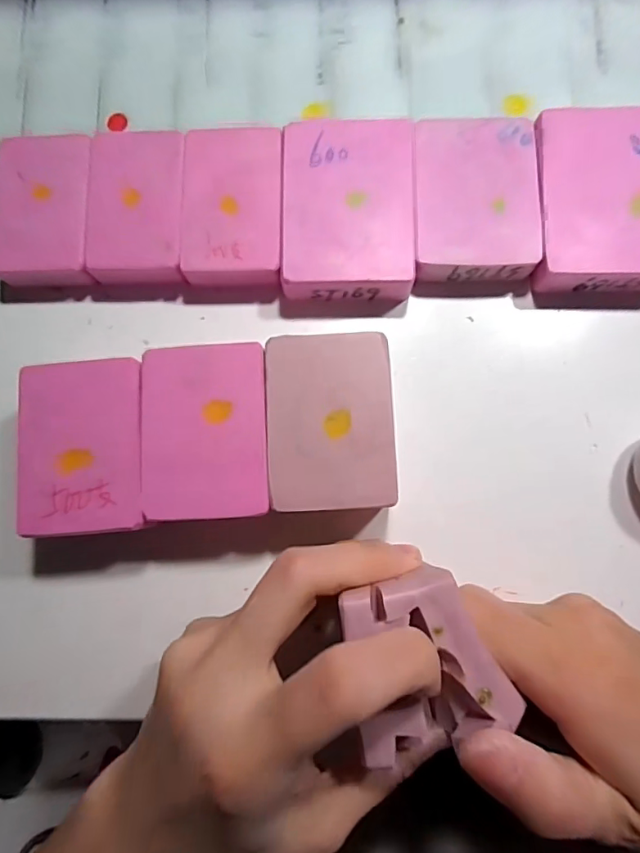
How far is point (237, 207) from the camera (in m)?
0.213
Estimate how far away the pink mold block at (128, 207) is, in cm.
22.5
